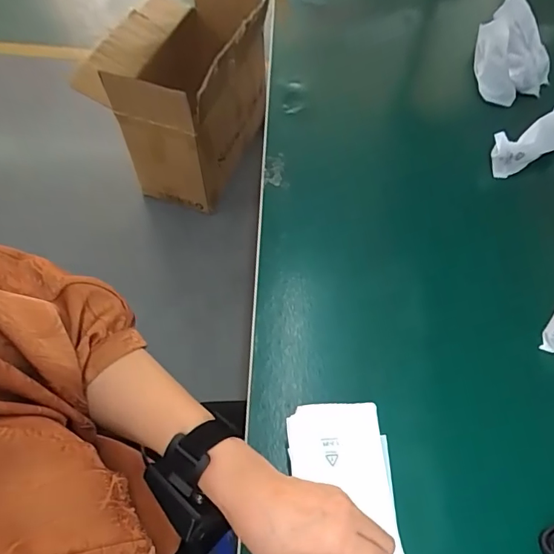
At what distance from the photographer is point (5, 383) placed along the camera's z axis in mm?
293

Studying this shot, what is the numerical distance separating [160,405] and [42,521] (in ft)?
0.473

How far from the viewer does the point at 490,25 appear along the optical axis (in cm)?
78.9

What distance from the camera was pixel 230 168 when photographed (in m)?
1.785

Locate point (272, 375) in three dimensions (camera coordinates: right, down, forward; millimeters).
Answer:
(-3, 103, 463)

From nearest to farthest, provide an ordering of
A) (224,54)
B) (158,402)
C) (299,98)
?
(158,402) < (299,98) < (224,54)

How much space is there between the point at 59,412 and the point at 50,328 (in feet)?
0.195

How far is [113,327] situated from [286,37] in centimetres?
70.6

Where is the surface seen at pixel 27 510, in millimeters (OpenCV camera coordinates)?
(-130, 124, 240)

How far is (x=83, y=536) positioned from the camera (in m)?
0.254

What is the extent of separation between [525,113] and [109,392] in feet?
2.268

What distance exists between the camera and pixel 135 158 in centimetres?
162.8

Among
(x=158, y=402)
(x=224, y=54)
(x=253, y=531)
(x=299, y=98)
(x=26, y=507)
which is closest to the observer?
(x=26, y=507)

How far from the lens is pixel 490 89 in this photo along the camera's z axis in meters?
0.720

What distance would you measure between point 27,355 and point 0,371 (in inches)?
1.14

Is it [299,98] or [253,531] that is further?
[299,98]

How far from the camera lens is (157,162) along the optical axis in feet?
5.214

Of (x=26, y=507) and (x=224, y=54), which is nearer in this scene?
(x=26, y=507)

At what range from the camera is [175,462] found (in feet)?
1.141

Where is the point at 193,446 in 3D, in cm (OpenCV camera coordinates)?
(-6.1, 12.7, 33.7)

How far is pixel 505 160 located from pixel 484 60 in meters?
0.201

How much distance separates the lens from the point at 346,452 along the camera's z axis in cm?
39.3
